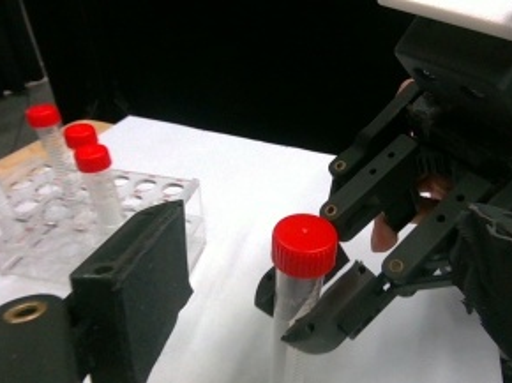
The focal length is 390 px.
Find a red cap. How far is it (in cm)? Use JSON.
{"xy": [306, 235], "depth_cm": 12.4}
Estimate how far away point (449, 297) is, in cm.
32.3
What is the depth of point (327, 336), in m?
0.14
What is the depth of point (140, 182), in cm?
32.1
